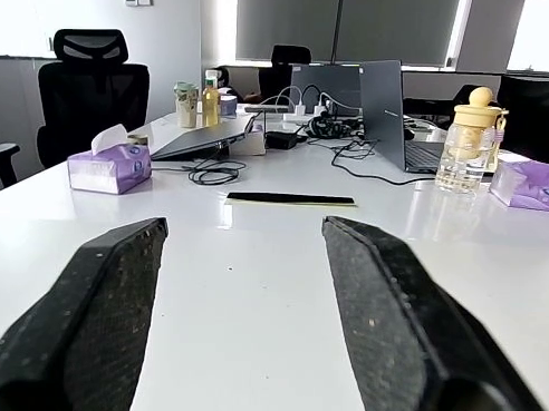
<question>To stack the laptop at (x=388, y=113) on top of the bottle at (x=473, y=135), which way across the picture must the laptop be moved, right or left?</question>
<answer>right</answer>
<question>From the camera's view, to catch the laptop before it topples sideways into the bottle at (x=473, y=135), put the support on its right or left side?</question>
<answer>right</answer>
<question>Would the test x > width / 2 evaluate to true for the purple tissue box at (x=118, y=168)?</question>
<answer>no</answer>
